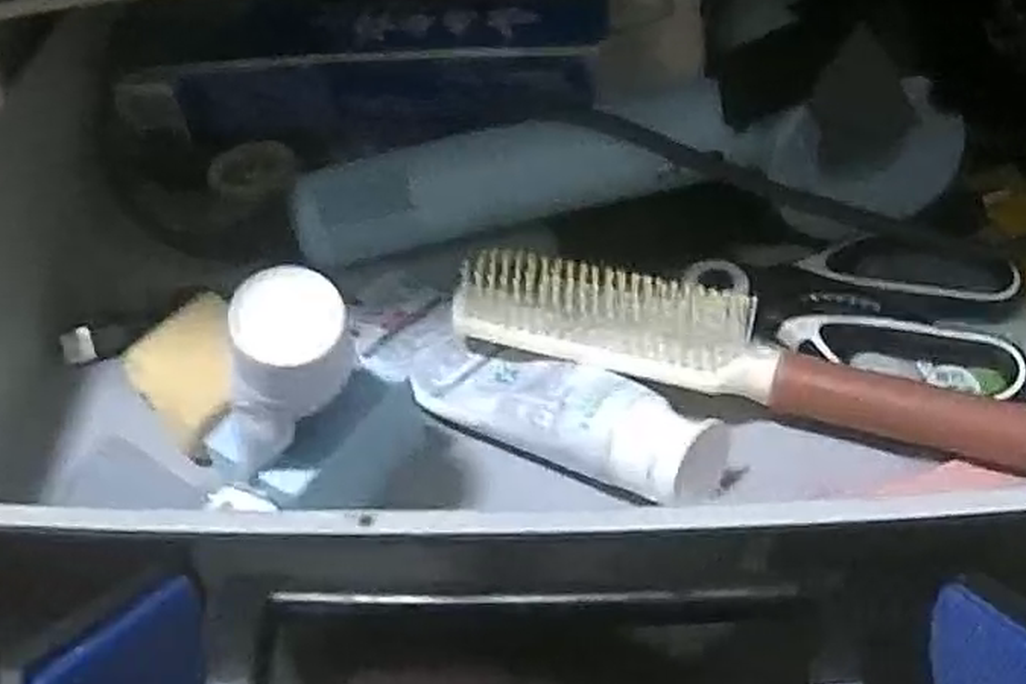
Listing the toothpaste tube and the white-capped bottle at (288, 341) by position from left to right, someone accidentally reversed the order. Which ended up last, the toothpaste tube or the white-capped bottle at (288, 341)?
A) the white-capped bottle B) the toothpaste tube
A

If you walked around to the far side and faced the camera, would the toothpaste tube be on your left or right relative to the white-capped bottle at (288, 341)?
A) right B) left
B

